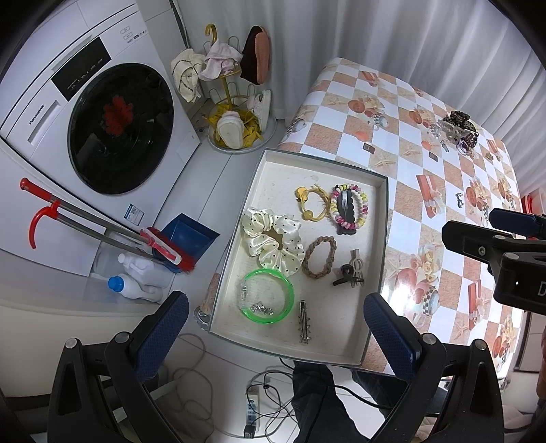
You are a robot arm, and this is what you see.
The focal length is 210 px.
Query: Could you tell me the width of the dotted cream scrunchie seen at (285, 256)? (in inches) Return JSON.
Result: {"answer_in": 3.4}
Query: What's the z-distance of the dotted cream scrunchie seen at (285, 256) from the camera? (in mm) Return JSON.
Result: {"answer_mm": 287}
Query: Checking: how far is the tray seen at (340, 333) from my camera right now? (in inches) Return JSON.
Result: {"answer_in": 10.5}
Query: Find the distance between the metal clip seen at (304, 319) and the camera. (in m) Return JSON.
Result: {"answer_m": 0.268}
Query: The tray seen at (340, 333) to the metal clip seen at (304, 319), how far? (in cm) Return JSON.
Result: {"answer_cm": 5.9}
